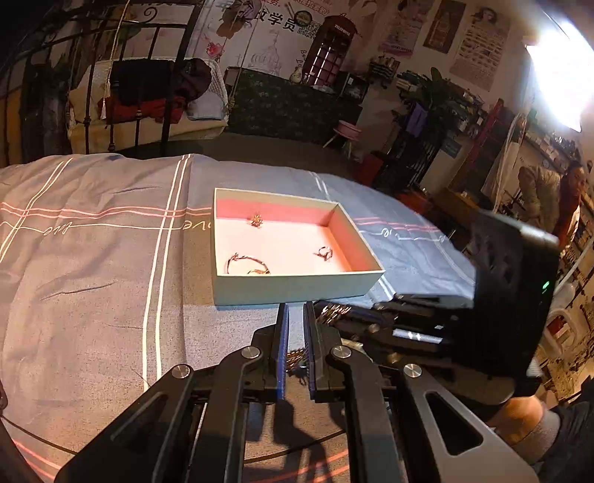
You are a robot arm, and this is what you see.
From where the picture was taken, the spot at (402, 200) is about 2.096m away.
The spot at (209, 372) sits 0.072m from the camera.
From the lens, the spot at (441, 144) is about 2.110m away.
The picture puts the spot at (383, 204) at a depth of 0.562m.
